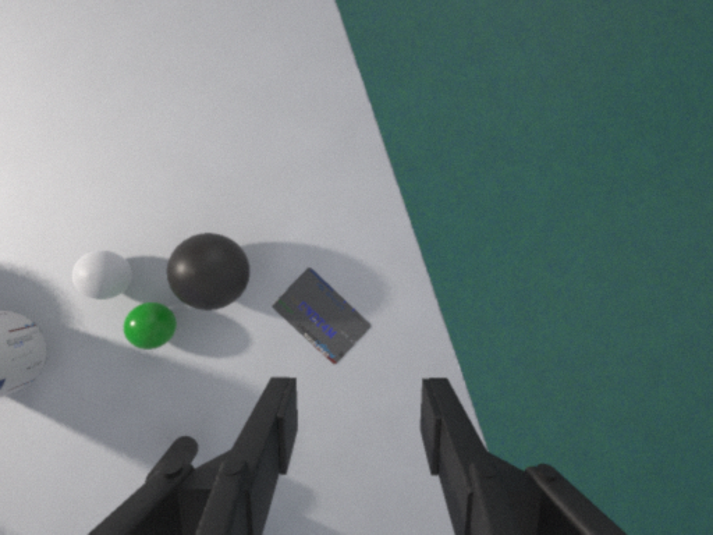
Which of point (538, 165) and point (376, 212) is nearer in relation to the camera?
point (376, 212)

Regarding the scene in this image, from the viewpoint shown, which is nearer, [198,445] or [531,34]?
[198,445]

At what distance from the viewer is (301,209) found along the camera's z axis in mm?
360

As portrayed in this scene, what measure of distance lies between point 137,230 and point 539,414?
1.31m

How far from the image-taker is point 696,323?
1281 mm

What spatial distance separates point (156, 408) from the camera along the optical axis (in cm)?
35.2

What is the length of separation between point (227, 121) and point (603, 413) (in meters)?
1.46

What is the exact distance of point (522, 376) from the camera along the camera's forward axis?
4.016 feet

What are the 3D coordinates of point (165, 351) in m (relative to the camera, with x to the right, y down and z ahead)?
(-0.181, 0.080, 0.351)

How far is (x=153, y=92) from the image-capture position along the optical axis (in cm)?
34.4

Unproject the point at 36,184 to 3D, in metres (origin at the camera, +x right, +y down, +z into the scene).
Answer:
(-0.289, -0.075, 0.337)

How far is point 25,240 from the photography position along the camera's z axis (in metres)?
0.34

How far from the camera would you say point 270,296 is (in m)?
0.36

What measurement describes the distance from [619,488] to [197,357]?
1.54m

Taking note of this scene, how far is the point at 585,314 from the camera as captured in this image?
1.24 meters

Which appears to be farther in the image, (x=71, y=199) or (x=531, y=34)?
(x=531, y=34)

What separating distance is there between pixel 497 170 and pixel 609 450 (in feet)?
3.34
